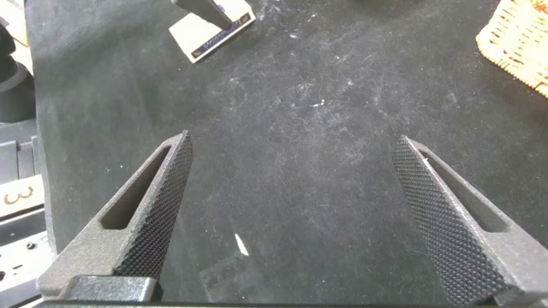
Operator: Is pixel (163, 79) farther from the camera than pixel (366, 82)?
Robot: yes
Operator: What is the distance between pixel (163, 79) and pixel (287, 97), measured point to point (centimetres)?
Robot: 17.0
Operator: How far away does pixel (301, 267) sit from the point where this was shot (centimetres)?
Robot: 21.9
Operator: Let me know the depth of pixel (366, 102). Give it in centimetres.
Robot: 26.0
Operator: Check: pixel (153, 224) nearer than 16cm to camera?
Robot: yes
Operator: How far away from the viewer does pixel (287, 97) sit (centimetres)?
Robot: 28.7
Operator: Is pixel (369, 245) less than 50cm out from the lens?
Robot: yes
